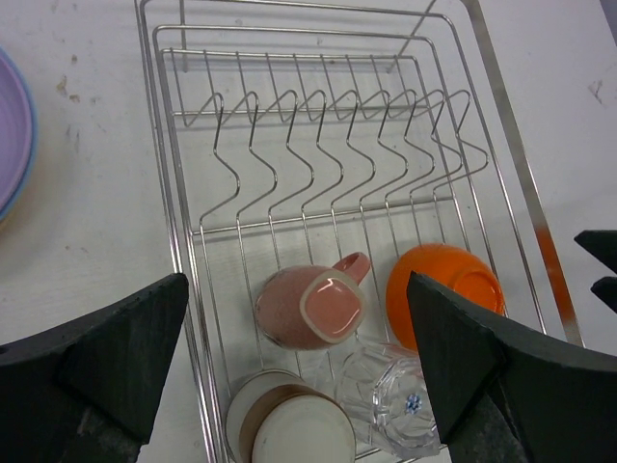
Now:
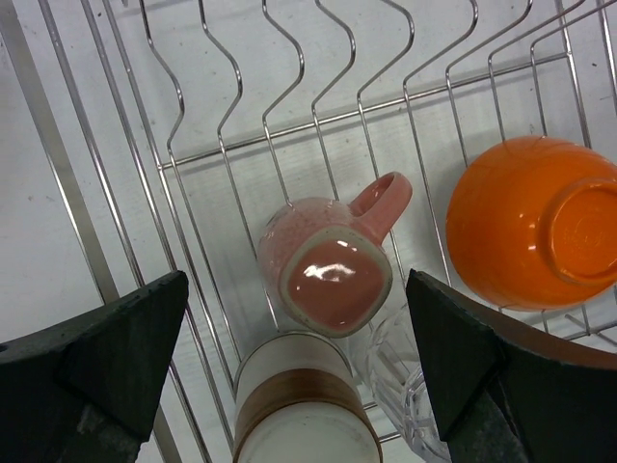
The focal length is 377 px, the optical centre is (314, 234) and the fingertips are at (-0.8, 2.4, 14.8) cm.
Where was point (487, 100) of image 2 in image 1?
[409, 219]
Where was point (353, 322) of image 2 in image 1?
[343, 333]
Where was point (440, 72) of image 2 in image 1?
[381, 198]
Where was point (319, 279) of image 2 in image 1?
[325, 301]
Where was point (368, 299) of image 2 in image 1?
[352, 318]
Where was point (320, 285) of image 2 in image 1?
[325, 306]
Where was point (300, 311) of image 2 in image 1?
[313, 321]
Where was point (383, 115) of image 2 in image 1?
[343, 220]
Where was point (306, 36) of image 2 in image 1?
[314, 163]
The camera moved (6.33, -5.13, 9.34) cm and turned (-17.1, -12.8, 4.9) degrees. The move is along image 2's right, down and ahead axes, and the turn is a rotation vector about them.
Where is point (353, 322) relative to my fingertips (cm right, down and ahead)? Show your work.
Same point in image 1: (343, 333)
Lens distortion: small
Corrected for the turn = (343, 333) rotated by (17.1, 12.8, -4.9) degrees = (433, 213)
Disparity in y = 213 − 322 = -109 px
Pixels from centre = 213 − 234 = -21 px
Depth = (focal length × move down − pixels from centre × move ahead) ÷ disparity = (377 × (-5.13) − (-21) × 9.34) ÷ (-109) = (-1934.01 − (-196.14)) ÷ (-109) = -1737.87 ÷ (-109) = 15.9 cm
Right of the camera = (x − centre x) × depth ÷ focal length = (353 − 314) × 15.9 ÷ 377 = 1.6 cm
Down from the camera = (y − centre y) × depth ÷ focal length = (322 − 234) × 15.9 ÷ 377 = 3.7 cm
From the fingertips = (right, down, depth) − fingertips = (1.6, 3.7, 15.9) − (-0.8, 2.4, 14.8) = (2.4, 1.3, 1.1) cm
Between the fingers? maybe
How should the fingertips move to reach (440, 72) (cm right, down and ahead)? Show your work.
Same point in image 1: (381, 198)
Lens distortion: small
Corrected for the turn = (381, 198) rotated by (17.1, 12.8, -4.9) degrees = (474, 59)
Disparity in x = 474 − 440 = 34 px
Pixels from centre = 474 − 314 = 160 px
Depth = (focal length × move right − pixels from centre × move ahead) ÷ disparity = (377 × 6.33 − 160 × 9.34) ÷ 34 = (2386.41 − 1494.4) ÷ 34 = 892.01 ÷ 34 = 26.2 cm
Right of the camera = (x − centre x) × depth ÷ focal length = (440 − 314) × 26.2 ÷ 377 = 8.8 cm
Down from the camera = (y − centre y) × depth ÷ focal length = (72 − 234) × 26.2 ÷ 377 = -11.3 cm
From the fingertips = (right, down, depth) − fingertips = (8.8, -11.3, 26.2) − (-0.8, 2.4, 14.8) = (9.6, -13.7, 11.4) cm
Between the fingers? no
